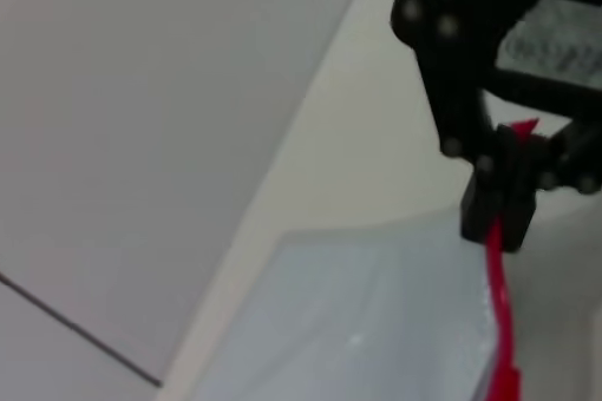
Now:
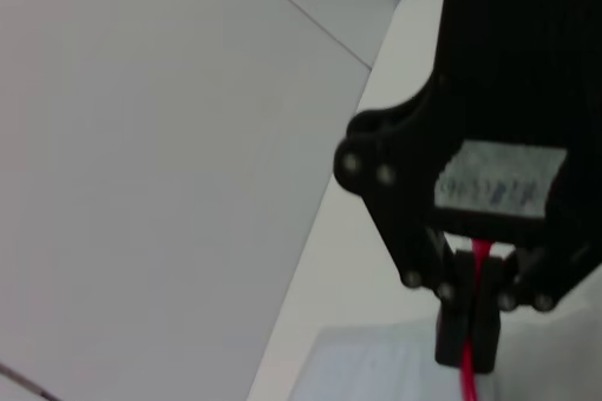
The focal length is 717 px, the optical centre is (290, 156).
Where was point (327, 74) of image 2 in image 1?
out of view
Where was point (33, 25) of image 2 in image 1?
out of view
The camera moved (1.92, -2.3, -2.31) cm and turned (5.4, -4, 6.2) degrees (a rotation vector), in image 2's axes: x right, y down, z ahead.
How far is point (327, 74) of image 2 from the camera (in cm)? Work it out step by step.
In image 1: out of view, so can't triangulate
Estimated depth: about 68.0 cm
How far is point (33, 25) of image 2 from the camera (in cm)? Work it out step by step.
In image 1: out of view, so can't triangulate
Estimated depth: about 52.3 cm
